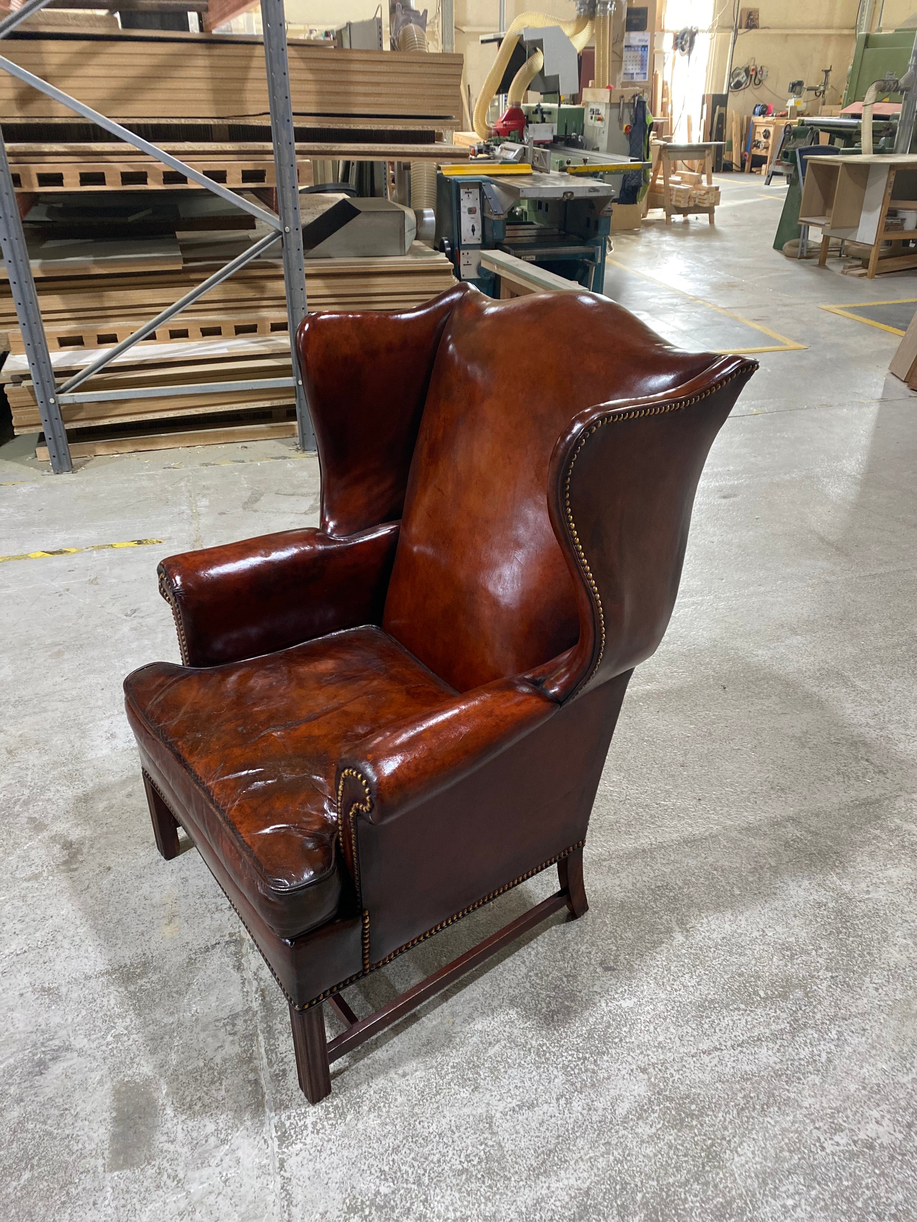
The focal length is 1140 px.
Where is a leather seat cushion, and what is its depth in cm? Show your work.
Location: (274, 756)
Edges: (220, 857), (350, 629)
Span in the image = √((350 − 220)² + (857 − 629)²) = 262 px
Actual span ≈ 39.2 cm
Depth = focal length × actual span ÷ span in the image = 1140 × 39.2 ÷ 262 = 170.6 cm
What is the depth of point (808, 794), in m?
2.057
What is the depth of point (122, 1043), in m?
1.705
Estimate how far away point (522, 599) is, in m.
1.709
